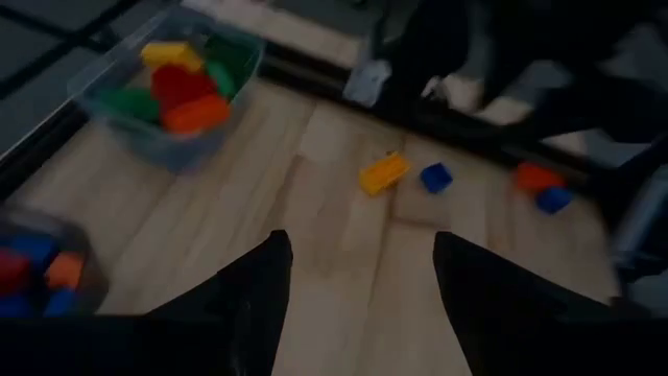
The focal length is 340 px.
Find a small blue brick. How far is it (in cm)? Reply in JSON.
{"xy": [434, 175], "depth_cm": 46.4}
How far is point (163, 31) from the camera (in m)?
0.426
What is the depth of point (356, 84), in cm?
52.8
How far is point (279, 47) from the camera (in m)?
0.543
